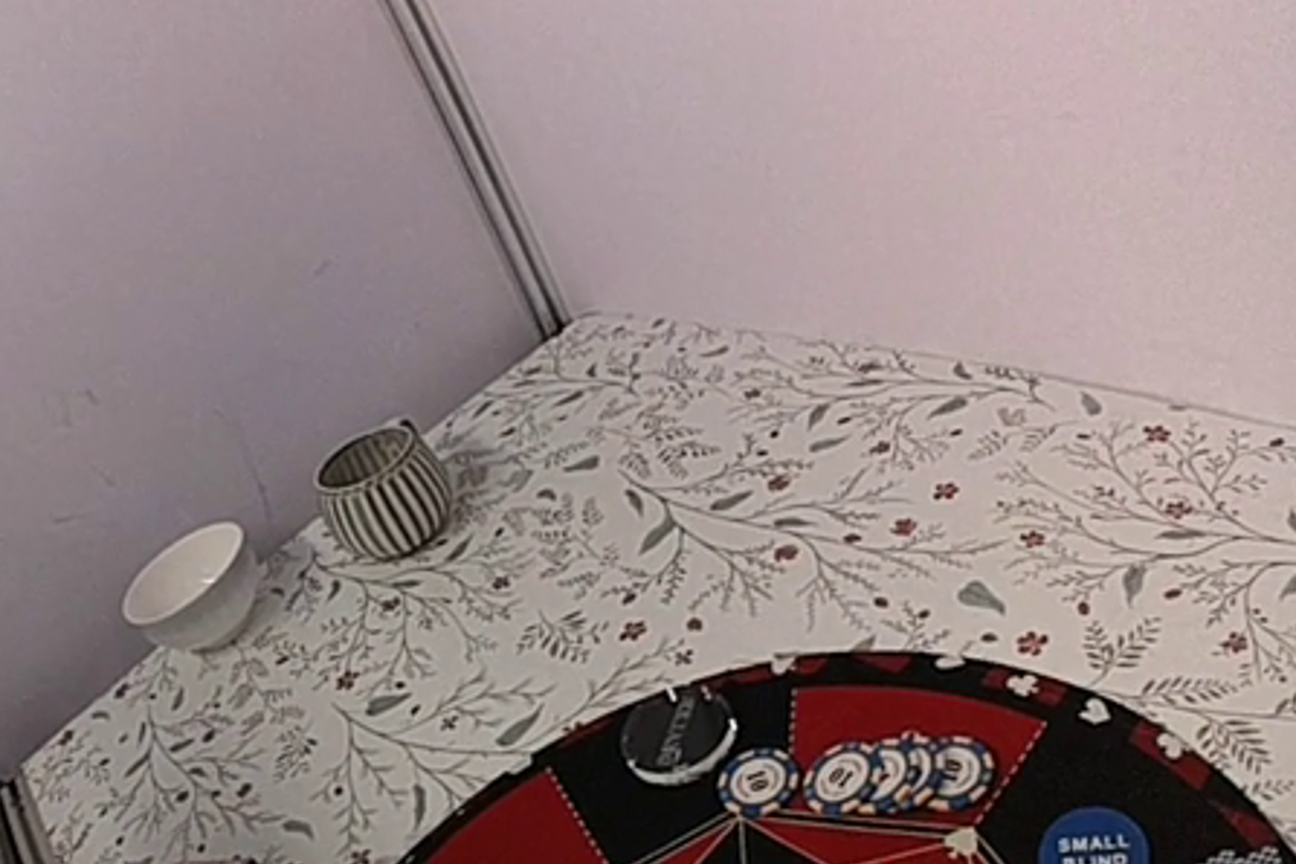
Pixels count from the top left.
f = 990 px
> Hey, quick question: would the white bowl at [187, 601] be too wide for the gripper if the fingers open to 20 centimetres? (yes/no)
No.
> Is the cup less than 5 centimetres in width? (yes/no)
No.
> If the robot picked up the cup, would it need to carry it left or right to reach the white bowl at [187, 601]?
Left.
